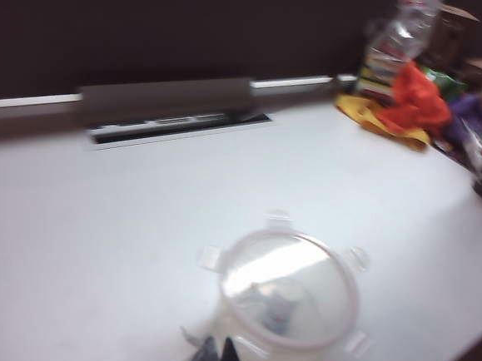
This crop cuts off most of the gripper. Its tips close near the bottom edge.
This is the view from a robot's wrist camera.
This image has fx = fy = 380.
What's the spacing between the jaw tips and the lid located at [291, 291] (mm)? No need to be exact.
Roughly 382 mm
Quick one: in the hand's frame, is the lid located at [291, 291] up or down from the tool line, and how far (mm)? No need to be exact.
245 mm down
